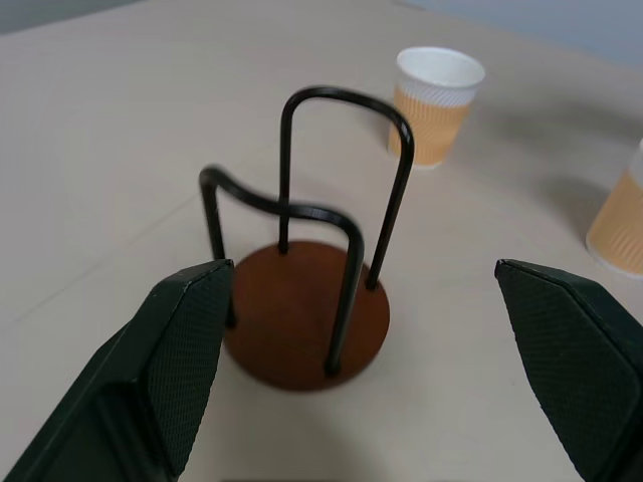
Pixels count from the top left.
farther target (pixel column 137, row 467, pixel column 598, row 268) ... Pixel column 598, row 268
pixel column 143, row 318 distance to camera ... 69 millimeters
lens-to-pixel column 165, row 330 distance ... 66 millimeters
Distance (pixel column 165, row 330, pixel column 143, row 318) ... 6 millimeters
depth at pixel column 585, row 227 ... 322 millimeters
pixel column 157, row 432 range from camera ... 63 millimeters
